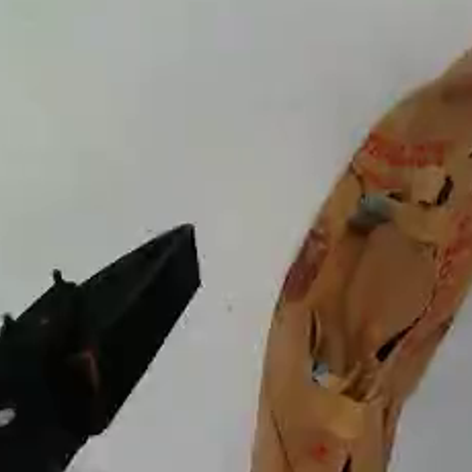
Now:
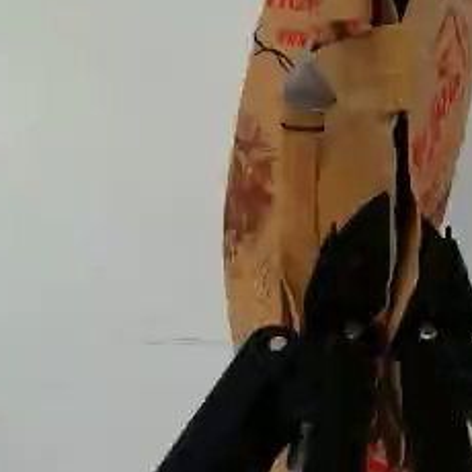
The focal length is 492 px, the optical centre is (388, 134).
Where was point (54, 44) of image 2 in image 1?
[12, 89]
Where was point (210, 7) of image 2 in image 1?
[198, 80]
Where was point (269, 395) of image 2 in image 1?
on the gripper
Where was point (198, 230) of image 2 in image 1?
hidden
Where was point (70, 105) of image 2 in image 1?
[11, 160]
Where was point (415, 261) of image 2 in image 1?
on the gripper
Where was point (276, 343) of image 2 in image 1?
on the gripper
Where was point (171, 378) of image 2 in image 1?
out of view
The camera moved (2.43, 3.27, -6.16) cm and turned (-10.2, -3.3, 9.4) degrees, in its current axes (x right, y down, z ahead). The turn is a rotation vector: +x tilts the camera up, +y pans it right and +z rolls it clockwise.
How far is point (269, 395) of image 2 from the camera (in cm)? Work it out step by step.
In image 1: it moves with the camera, so can't triangulate
Depth ≈ 11.5 cm
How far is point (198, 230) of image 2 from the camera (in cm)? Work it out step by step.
In image 1: hidden, so can't triangulate
Depth ≈ 65.8 cm
